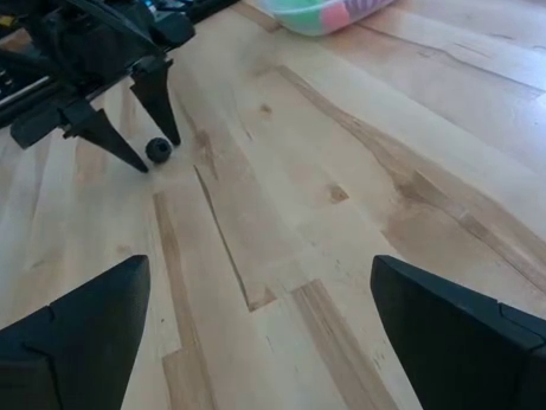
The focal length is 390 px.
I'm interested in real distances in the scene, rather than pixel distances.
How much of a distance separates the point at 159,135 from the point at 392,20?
0.895 ft

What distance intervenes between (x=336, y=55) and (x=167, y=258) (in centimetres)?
27.0

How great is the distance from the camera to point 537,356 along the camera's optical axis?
0.214 feet

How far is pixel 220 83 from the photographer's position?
449 millimetres

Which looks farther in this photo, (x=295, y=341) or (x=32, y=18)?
(x=32, y=18)

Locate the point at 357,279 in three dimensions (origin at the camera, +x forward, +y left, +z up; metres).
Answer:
(0.216, -0.045, -0.041)

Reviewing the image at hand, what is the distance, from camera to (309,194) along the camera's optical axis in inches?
10.75

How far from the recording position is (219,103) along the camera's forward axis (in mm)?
414

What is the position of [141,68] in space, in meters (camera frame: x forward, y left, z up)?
(0.338, 0.119, 0.124)

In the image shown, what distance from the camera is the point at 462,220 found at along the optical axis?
0.221 metres

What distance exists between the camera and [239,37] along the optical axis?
1.743 feet

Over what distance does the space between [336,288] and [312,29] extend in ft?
1.076

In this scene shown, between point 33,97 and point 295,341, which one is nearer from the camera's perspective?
point 295,341

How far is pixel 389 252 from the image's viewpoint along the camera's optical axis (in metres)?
0.221

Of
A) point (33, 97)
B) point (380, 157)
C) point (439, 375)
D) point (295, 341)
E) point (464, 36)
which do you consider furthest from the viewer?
point (33, 97)

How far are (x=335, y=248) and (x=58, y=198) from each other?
12.08 inches

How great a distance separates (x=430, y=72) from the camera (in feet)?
1.072

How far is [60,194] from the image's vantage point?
1.286 ft

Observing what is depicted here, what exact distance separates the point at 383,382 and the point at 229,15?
0.590m

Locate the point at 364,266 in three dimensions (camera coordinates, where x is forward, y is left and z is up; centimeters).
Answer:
(22.1, -5.0, -3.4)

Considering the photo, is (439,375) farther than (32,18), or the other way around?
(32,18)

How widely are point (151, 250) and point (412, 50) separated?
28.8 centimetres

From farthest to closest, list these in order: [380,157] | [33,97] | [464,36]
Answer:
[33,97] → [464,36] → [380,157]
